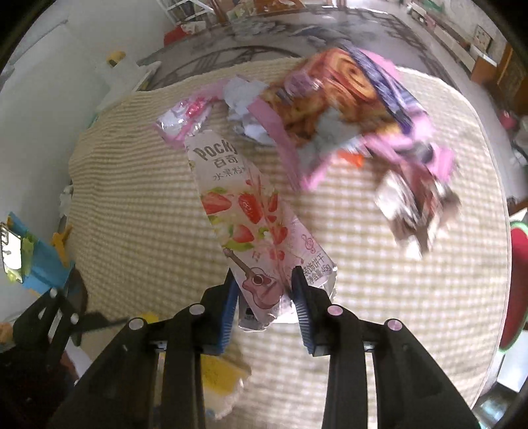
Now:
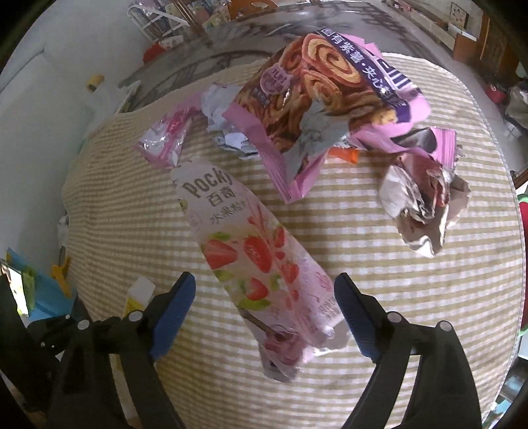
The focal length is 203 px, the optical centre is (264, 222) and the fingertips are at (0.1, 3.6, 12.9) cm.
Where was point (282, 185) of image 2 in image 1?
[295, 178]
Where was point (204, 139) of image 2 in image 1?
[222, 126]
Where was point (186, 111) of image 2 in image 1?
[208, 98]
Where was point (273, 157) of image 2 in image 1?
[289, 152]
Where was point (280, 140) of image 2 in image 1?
[297, 138]
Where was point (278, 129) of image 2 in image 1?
[296, 128]
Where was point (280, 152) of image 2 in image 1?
[296, 149]
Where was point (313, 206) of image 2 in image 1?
[318, 200]
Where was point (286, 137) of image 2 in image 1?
[302, 136]
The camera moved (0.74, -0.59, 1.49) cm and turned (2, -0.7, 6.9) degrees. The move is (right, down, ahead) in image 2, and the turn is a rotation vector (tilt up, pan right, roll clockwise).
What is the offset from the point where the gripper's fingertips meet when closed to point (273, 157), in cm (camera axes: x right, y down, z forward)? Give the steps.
In image 1: (289, 152)
Lens distortion: small
Without the rotation = (289, 152) rotated by (-2, 0.7, -6.9) degrees = (283, 157)
Parallax in x = 283 - 273 = 10 px
Pixels from centre = 283 - 264 = 19 px
Depth = (focal length * move right - pixels from centre * move ahead) / parallax = (203 * 0.74 - 19 * 1.49) / 10 = (150.22 - 28.31) / 10 = 121.91 / 10 = 12.2 cm
Right of the camera: about 0.5 cm
Down from the camera: about -4.1 cm
Offset = (right, down, depth) - fingertips = (0.5, -4.1, 12.2) - (0.1, 3.6, 12.9) = (0.4, -7.7, -0.7) cm
If I closed now, would that point be between the fingertips? no
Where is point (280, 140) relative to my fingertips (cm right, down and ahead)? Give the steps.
In image 1: (297, 138)
Lens distortion: small
Without the rotation = (297, 138) rotated by (-2, 0.7, -6.9) degrees = (289, 143)
Parallax in x = 289 - 280 = 9 px, too small to triangulate
Depth: about 11.9 cm
Right of the camera: about 1.0 cm
Down from the camera: about -5.1 cm
Offset = (right, down, depth) - fingertips = (1.0, -5.1, 11.9) - (0.1, 3.6, 12.9) = (0.9, -8.7, -1.0) cm
If I closed now, would that point be between the fingertips? no
